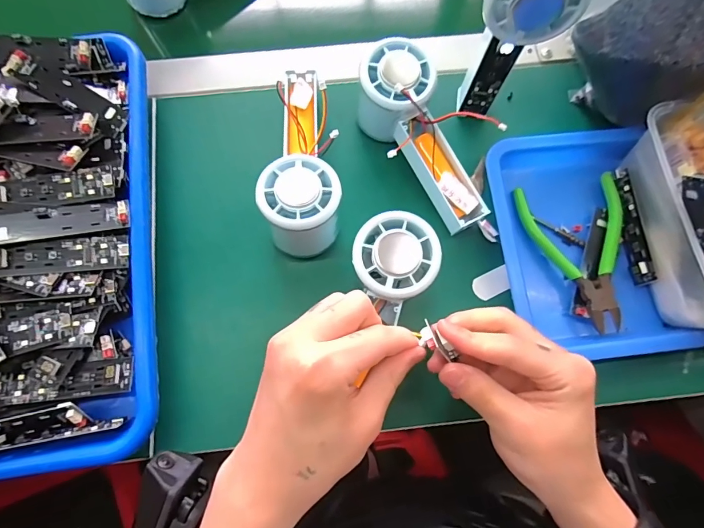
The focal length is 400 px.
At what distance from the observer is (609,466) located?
0.935 feet

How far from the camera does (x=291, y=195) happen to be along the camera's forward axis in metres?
0.27

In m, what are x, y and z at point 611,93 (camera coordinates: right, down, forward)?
(0.198, -0.130, 0.317)

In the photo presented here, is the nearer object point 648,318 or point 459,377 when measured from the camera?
point 459,377

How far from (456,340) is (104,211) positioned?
0.26 m

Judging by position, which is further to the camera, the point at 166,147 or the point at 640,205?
the point at 166,147

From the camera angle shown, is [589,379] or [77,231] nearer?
[589,379]

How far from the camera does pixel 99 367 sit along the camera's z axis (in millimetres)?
268

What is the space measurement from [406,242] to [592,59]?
192 millimetres

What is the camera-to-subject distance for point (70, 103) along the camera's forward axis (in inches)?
12.17

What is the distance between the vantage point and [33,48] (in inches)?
12.57

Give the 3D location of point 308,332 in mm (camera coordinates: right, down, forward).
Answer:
(-23, 36, 209)

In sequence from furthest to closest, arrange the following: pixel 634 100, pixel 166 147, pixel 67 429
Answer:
pixel 166 147, pixel 634 100, pixel 67 429

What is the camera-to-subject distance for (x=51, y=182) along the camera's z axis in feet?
0.95

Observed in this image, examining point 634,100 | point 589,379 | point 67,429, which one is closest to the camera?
point 589,379

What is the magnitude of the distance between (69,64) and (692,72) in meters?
0.45

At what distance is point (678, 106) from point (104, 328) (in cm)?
43.0

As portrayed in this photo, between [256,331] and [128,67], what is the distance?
0.24 meters

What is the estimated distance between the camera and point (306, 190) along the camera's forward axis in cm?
27.6

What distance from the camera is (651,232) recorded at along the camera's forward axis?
306 millimetres

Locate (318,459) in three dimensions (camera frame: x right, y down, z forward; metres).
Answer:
(-0.017, 0.098, 0.200)

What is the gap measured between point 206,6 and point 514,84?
327mm

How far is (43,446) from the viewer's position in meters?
0.26
